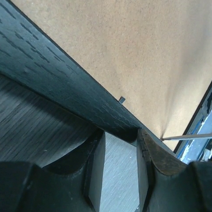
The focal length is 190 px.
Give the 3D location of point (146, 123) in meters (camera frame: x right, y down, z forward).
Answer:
(0.037, 0.016, 0.170)

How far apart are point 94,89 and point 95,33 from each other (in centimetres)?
2.6

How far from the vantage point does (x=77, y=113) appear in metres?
0.10

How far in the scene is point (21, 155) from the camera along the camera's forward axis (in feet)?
0.35

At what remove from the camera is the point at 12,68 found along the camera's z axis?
0.216 feet

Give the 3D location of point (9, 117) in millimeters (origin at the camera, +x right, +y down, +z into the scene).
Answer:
(-44, 5, 91)

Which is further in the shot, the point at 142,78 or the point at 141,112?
the point at 141,112

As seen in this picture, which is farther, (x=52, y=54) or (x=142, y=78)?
(x=142, y=78)

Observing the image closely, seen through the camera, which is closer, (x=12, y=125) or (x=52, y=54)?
(x=52, y=54)

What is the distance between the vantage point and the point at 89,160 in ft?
0.27

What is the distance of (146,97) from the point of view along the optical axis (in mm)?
148

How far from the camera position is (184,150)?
44.8cm

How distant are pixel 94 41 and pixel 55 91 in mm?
29

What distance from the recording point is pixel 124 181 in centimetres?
24.1

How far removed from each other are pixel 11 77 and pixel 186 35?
14.6cm

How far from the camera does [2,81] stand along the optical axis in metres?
0.08

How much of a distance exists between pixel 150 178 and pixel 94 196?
40 mm

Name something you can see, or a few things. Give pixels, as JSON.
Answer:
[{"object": "metal shaft", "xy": [199, 135]}]
